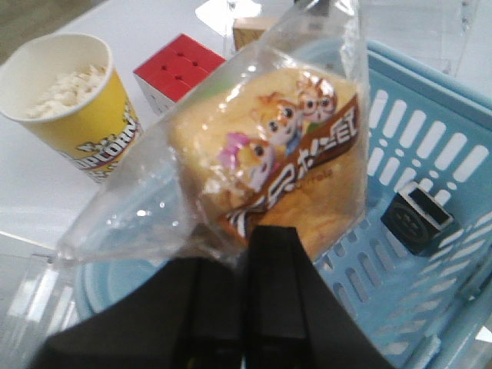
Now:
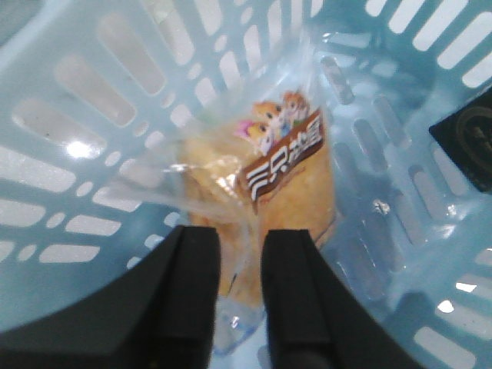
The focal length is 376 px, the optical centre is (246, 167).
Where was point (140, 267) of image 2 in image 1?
on the gripper
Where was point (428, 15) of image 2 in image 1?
[369, 157]
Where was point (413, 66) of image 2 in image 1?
[369, 183]
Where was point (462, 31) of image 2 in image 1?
[386, 165]
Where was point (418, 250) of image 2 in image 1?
[378, 291]
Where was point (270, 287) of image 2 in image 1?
on the gripper
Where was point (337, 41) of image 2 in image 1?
hidden
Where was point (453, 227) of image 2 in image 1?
[399, 277]
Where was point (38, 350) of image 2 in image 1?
on the gripper
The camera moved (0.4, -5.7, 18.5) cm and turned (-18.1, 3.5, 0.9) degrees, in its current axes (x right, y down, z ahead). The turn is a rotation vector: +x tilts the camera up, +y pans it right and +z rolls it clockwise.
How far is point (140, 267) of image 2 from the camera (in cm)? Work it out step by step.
Match in image 1: it moves with the camera, so can't triangulate
Estimated depth ≈ 8.7 cm
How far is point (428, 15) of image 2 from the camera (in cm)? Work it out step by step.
Match in image 1: (369, 157)
Lens distortion: small
Without the rotation = (369, 157) rotated by (18.1, -3.5, -0.9) degrees = (349, 32)
Disparity in x = 349 − 428 = -79 px
Pixels from centre = 349 − 246 = 103 px
Depth = (focal length × move right − pixels from centre × move ahead) / disparity = (376 × 0.4 − 103 × 18.5) / (-79) = (150.4 − 1905.5) / (-79) = -1755.1 / (-79) = 22.2 cm
